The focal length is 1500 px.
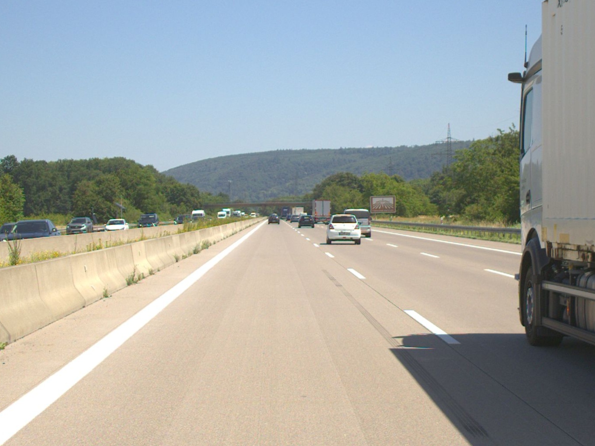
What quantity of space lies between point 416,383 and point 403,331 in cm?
587

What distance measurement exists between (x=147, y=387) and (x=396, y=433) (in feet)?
10.6

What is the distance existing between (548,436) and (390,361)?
5142mm

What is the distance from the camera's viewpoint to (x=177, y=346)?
16.9 meters

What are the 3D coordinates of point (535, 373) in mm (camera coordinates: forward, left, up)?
(14305, -2275, -1429)

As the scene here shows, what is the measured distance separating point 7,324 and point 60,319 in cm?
333

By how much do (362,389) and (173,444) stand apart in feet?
10.8

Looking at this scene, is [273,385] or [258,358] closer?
[273,385]

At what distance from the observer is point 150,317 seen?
21343 millimetres

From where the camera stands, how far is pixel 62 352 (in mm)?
16223

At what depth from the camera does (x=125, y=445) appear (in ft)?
31.9

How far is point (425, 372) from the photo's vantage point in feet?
47.0

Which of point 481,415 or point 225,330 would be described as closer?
point 481,415

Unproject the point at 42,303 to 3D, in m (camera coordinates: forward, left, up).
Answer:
(19.58, 3.34, -1.05)

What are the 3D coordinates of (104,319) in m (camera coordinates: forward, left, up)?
(21.22, 2.73, -1.36)

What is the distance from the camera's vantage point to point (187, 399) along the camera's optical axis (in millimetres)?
12165

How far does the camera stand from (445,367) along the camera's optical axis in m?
14.8

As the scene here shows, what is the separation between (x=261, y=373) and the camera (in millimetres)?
14119

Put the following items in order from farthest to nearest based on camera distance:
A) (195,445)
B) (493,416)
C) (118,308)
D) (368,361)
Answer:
(118,308) → (368,361) → (493,416) → (195,445)

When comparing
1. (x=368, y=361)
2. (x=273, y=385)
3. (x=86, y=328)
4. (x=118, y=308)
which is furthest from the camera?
(x=118, y=308)

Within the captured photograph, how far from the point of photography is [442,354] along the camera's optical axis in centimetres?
1616

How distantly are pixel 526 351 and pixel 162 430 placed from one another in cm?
724

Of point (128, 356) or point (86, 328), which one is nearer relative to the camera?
point (128, 356)
